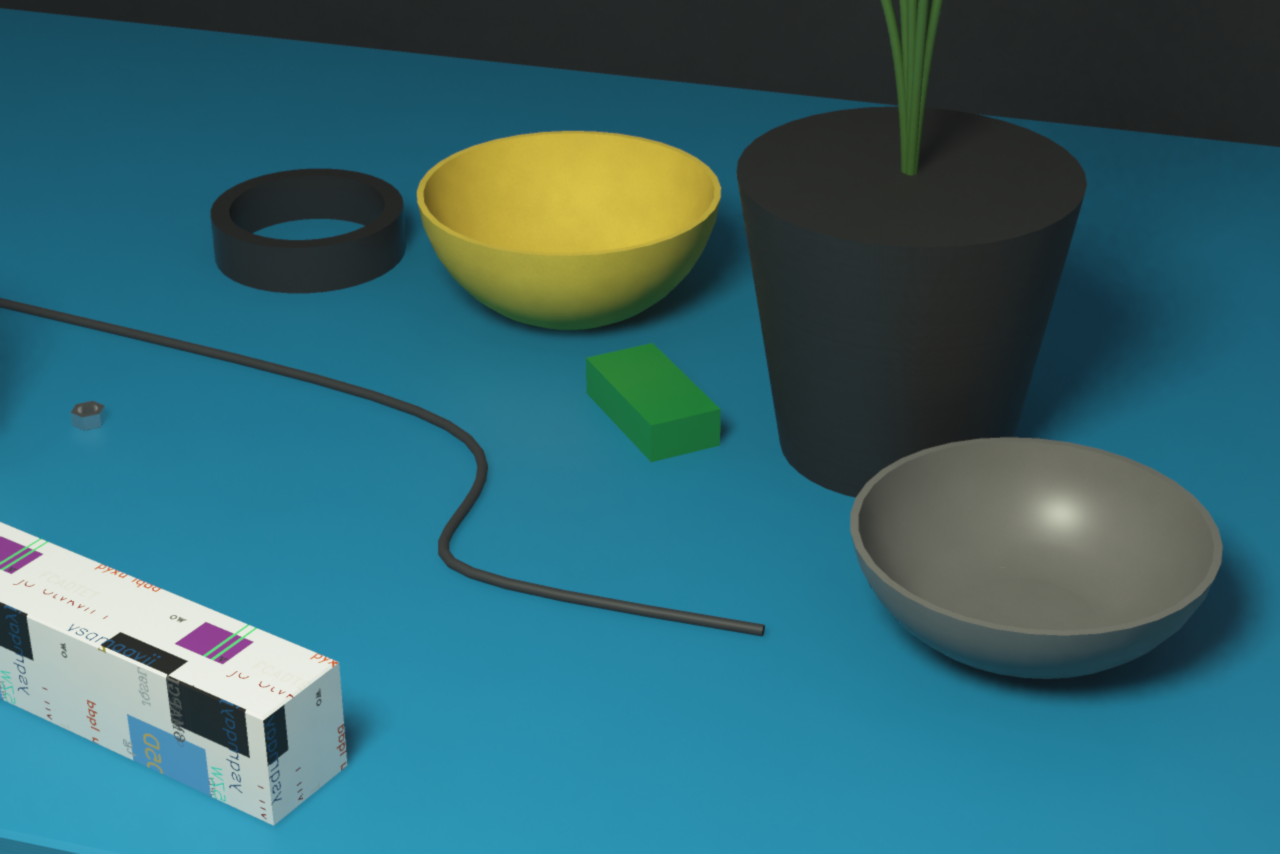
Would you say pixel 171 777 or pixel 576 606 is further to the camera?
pixel 576 606

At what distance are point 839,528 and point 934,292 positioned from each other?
0.109m

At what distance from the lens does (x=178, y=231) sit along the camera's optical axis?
1178 mm

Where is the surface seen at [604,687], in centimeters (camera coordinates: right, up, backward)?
(-1.3, -9.4, -84.2)

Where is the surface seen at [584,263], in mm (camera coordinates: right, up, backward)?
(-24, 72, -1024)

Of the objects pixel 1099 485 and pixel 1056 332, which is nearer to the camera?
pixel 1099 485

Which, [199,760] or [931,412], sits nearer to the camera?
[199,760]

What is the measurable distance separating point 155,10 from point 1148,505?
0.786 metres

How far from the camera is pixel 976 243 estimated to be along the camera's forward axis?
0.873 meters

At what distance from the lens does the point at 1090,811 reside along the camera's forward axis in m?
0.781

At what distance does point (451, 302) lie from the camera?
110.9cm

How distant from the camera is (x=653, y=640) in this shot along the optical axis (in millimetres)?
867

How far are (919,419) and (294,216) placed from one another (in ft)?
1.324

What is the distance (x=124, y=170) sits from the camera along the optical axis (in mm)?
1245

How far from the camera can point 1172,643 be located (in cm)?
86.5

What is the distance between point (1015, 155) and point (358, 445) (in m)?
0.300

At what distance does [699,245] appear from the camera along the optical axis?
1.061 meters
